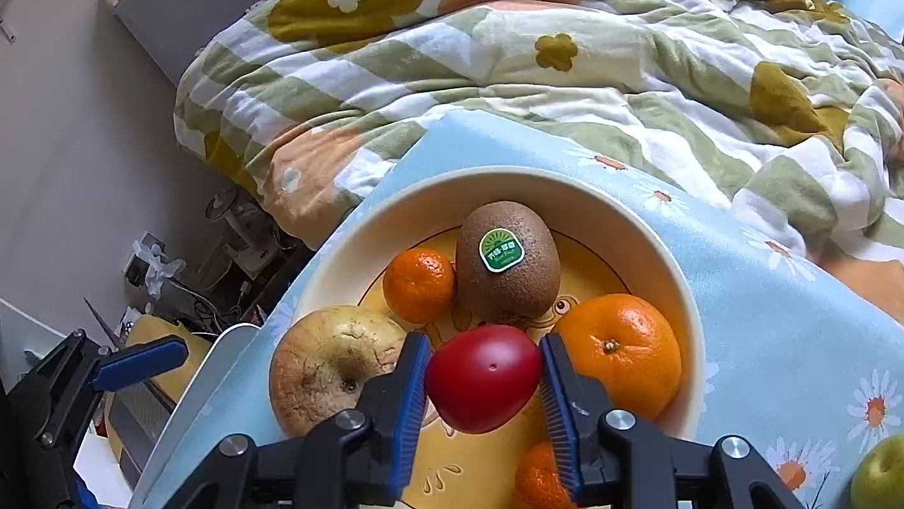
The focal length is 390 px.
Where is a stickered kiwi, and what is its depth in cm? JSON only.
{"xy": [508, 262], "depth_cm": 17.1}
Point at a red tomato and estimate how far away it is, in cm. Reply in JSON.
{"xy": [484, 376], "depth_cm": 10.4}
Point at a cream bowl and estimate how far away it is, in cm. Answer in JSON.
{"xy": [680, 282], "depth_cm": 15.6}
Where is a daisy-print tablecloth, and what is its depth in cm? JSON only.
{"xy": [800, 353], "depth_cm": 15.5}
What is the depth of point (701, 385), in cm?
13.5
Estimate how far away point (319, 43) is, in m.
0.653
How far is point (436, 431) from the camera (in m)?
0.178
